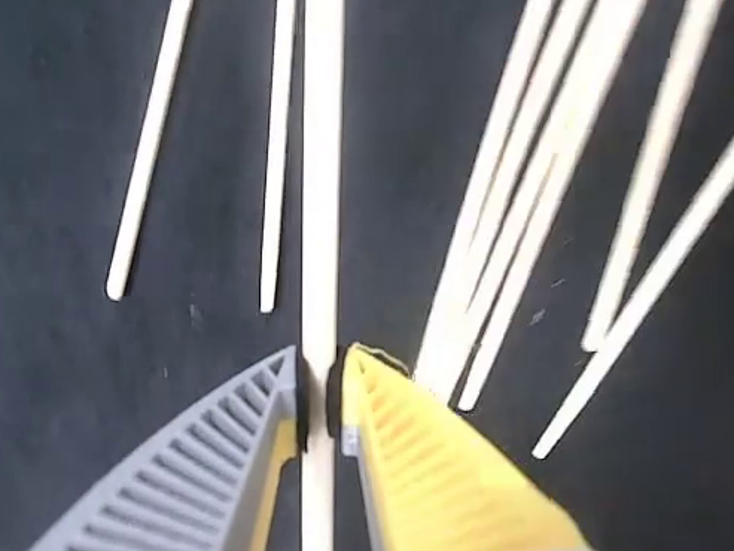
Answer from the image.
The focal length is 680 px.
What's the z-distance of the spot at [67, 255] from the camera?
Approx. 25.0 cm
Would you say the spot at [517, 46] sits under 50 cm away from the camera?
Yes
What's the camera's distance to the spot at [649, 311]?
Approx. 24.6 cm
